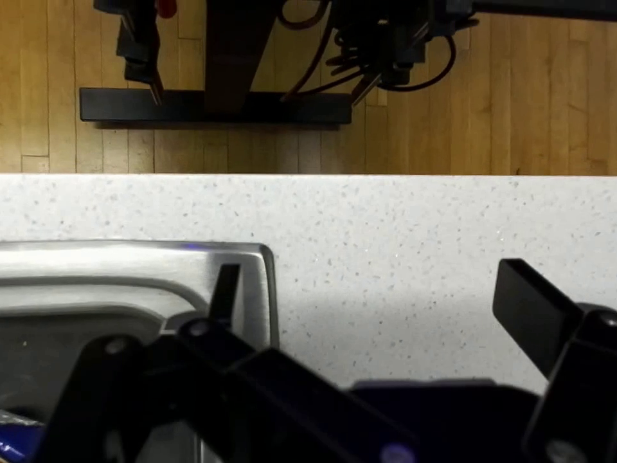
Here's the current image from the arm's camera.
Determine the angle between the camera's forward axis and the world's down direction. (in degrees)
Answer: around 13°
